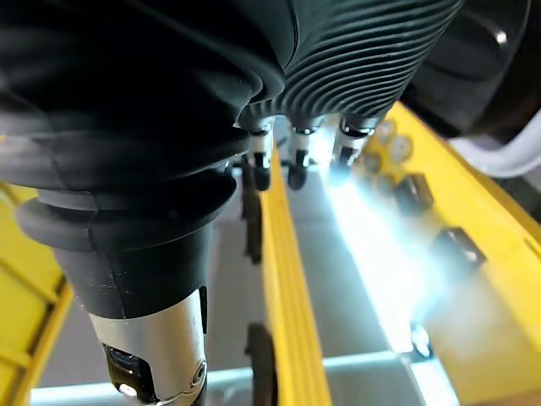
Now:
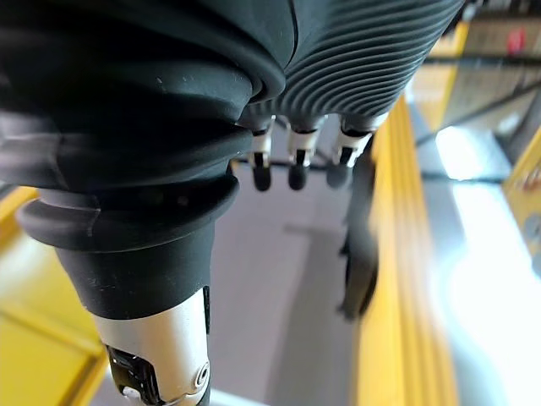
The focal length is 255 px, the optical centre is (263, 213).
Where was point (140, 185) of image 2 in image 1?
on the gripper
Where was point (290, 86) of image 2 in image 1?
on the gripper
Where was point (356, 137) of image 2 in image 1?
on the gripper
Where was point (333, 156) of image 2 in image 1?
on the gripper
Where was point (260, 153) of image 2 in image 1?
on the gripper
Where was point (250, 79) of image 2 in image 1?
on the gripper
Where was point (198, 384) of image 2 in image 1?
on the gripper
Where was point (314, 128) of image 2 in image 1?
on the gripper
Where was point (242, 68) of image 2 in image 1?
on the gripper
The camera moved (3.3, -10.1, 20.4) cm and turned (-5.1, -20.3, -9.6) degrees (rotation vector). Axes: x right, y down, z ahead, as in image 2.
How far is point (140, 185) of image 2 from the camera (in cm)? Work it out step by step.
Match in image 1: it moves with the camera, so can't triangulate
Estimated depth: about 5.4 cm
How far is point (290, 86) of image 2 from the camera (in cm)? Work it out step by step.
Match in image 1: it moves with the camera, so can't triangulate
Estimated depth: about 9.3 cm
